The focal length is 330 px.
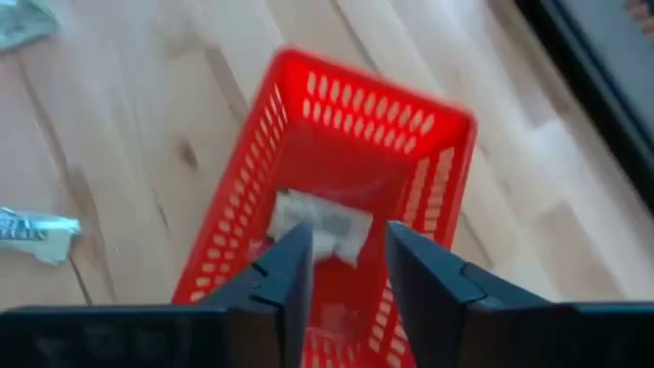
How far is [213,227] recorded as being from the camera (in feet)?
0.503

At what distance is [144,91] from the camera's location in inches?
8.57

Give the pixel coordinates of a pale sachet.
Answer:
(319,227)

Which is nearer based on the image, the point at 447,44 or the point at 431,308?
the point at 431,308

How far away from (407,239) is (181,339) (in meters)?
0.069

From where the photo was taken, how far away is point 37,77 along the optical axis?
0.212m

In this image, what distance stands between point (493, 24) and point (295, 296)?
27.7 centimetres

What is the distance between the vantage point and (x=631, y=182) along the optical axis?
0.241 m

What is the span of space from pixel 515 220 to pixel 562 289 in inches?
2.13

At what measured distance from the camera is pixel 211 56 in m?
0.228

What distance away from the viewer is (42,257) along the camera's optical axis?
0.602 feet

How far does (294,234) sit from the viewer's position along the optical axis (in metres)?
0.094

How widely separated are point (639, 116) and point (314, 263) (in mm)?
251

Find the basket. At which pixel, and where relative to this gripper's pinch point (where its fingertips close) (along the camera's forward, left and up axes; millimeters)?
(357, 133), offset (109, -10, 50)

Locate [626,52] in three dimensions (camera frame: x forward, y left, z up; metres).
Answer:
(0.260, -0.238, 0.102)

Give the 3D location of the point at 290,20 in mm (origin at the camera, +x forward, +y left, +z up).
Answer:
(241, 25, 117)

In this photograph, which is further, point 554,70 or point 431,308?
point 554,70

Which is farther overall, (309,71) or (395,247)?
(309,71)

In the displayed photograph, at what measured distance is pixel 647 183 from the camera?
233 millimetres
